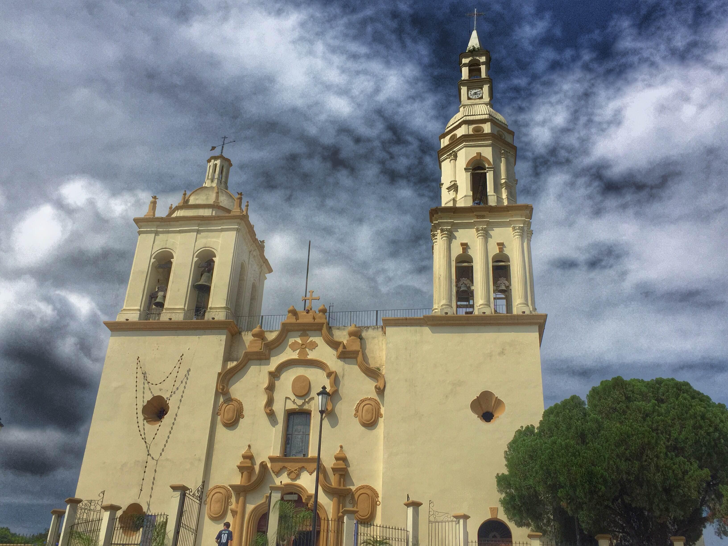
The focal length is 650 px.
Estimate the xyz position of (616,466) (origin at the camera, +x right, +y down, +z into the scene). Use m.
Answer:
(5.93, 4.54, 15.16)

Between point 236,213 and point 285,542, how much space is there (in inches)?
477

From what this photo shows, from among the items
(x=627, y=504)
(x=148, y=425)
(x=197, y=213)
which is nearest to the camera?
(x=627, y=504)

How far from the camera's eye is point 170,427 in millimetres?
19922

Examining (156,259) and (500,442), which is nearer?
(500,442)

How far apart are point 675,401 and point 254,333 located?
41.3 ft

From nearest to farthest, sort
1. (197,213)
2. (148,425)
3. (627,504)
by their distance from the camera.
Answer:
(627,504) < (148,425) < (197,213)

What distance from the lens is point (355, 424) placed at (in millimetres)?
19406

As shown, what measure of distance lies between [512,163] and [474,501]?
12586mm

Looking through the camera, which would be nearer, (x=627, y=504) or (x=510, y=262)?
(x=627, y=504)

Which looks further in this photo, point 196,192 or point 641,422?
point 196,192

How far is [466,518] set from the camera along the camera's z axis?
51.1 ft

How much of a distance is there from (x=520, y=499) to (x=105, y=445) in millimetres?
12450

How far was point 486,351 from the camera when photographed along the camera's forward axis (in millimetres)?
19578

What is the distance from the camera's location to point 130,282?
2295cm

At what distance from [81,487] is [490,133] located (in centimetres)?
1800

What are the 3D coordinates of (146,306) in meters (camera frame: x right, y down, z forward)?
(-7.64, 1.18, 22.64)

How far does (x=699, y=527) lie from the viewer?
15.4 meters

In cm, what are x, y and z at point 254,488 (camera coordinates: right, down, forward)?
(-316, 621, 1862)

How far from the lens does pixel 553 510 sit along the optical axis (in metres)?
16.0

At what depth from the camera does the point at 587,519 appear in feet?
48.5

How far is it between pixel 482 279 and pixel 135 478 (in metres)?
12.3

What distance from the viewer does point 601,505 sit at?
587 inches
